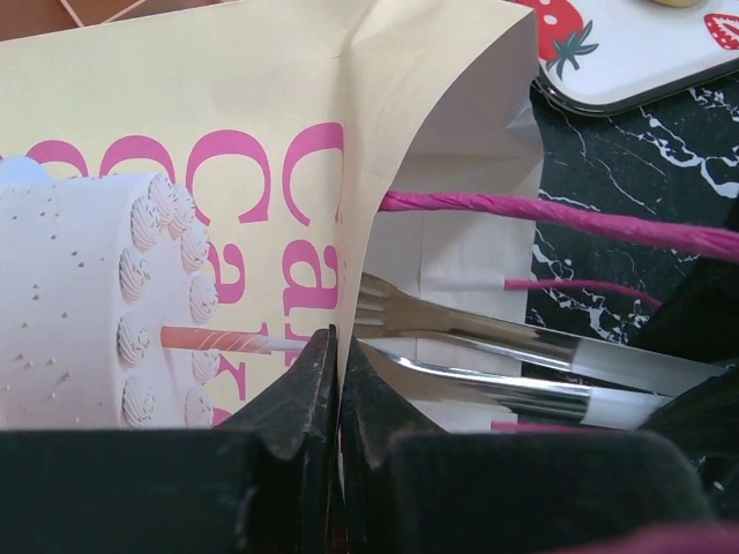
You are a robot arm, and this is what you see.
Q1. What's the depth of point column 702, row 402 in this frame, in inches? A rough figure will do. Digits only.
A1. 7

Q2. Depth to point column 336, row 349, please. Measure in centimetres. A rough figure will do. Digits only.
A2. 13

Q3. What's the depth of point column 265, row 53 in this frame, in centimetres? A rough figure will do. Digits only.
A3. 17

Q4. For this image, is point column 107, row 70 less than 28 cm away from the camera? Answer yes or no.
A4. yes

